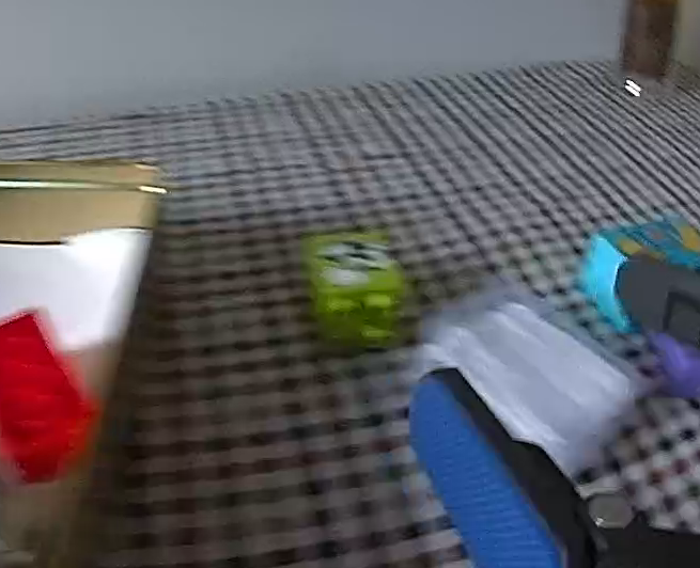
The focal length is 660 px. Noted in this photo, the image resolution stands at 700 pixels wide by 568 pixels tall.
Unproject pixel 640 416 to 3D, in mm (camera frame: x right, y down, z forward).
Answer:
(120, 55, 242)

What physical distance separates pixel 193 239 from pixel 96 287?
0.061 metres

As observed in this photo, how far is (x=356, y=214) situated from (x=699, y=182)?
25.2 centimetres

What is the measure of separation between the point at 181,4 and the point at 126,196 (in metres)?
0.210

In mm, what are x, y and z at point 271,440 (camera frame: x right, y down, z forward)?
(-25, 55, 223)

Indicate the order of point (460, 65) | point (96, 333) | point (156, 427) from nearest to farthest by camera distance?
point (156, 427)
point (96, 333)
point (460, 65)

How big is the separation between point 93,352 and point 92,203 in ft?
0.235

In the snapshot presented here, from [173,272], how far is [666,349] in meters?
0.222

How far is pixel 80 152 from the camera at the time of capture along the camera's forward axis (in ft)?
1.248

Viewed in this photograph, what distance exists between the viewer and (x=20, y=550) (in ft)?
0.464

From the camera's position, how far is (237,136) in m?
0.409

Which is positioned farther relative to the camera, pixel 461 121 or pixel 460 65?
pixel 460 65

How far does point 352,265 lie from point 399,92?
0.869ft

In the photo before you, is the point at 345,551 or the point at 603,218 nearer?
the point at 345,551

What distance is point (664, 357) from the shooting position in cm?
25.3

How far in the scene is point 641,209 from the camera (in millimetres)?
368

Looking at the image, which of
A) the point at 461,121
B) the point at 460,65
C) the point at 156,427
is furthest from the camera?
the point at 460,65

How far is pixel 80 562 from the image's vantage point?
0.155 m

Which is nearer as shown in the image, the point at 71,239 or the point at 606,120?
the point at 71,239

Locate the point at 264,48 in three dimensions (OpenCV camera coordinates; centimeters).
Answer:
(-5.8, -17.0, 45.0)

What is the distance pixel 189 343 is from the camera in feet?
0.843

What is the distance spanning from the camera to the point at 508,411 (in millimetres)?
218

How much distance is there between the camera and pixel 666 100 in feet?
1.710
